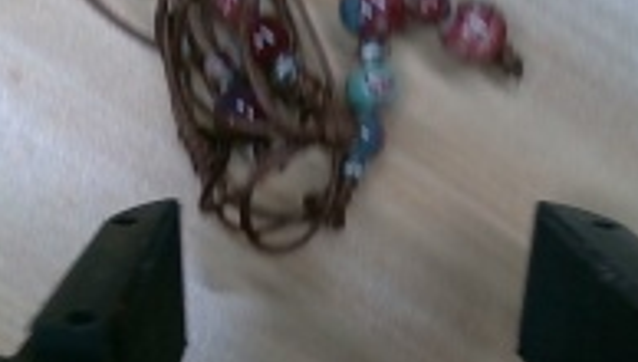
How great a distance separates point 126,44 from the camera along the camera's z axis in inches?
4.68

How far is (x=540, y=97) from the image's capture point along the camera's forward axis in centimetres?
11.5

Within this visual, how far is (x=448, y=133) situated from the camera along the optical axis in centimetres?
11.7

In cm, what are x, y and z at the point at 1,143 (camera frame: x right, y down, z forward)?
(-5.5, -0.6, 12.2)

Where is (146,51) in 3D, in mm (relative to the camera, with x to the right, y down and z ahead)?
(-29, -21, 119)

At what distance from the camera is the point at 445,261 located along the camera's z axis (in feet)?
0.390

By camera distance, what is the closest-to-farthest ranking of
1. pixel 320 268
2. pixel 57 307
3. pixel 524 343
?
pixel 57 307 < pixel 524 343 < pixel 320 268

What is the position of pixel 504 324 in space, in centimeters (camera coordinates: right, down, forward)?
(3.1, 2.4, 11.9)

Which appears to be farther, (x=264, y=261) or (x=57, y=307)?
(x=264, y=261)

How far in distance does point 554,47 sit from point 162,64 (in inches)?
2.47

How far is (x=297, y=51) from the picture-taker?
0.113 meters

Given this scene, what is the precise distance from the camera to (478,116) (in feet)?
0.381

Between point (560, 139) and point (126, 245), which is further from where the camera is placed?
point (560, 139)

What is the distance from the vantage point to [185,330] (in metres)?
0.118

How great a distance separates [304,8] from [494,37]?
30mm

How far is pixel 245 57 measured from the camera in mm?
110

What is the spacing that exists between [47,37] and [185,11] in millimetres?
27

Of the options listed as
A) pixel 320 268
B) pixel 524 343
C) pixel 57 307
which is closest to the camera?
pixel 57 307

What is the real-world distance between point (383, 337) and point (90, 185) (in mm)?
56

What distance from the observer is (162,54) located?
116 mm

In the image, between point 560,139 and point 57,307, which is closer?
point 57,307

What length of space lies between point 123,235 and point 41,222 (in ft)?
0.144

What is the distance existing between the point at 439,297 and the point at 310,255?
0.023 meters
